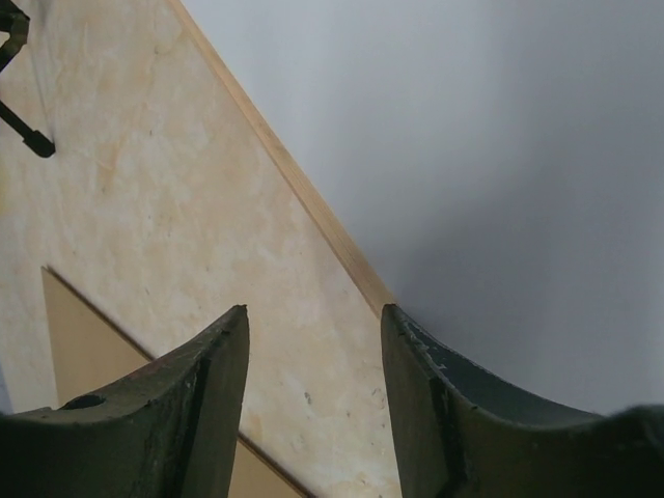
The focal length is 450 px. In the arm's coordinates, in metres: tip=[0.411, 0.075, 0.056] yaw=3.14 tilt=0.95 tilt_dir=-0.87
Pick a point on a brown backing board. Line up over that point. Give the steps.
Brown backing board: at (95, 355)
Where the gripper would land: (381, 290)
Error right in the picture ≈ -0.305 m
Error up in the picture ≈ -0.119 m
Picture right, in the arm's axes = (cos(yaw), sin(yaw)) = (cos(3.14), sin(3.14)) = (-1.000, 0.002)
Picture up, in the arm's axes = (-sin(yaw), cos(yaw)) = (-0.002, -1.000)
Move = error right × picture right + error up × picture up = -0.305 × (-1.000, 0.002) + (-0.119) × (-0.002, -1.000) = (0.305, 0.118) m
Target = tip + move = (0.411, 0.075) + (0.305, 0.118) = (0.716, 0.193) m
Length of the move = √(0.305² + 0.118²) = 0.327 m
Lined up before moving (within 0.02 m)? 0.327 ≥ 0.02, so no
